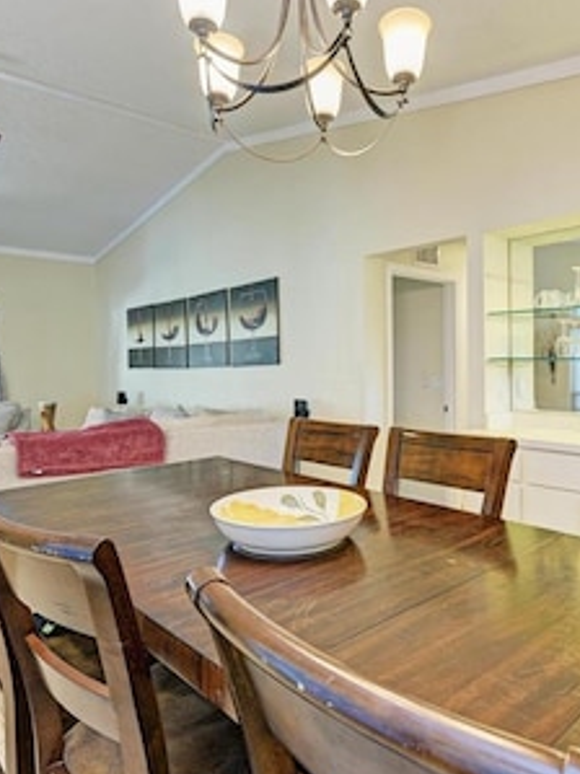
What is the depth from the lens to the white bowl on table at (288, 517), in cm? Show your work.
Opposite edges: (208, 511), (367, 511)
Real size across the view ≈ 35.4 cm
Size in pixels = 367 - 208 = 159 px
Focal length ≈ 610 px
Distance from the camera = focal length * real size / size in pixels = 610 * 35.4 / 159 = 135.8 cm
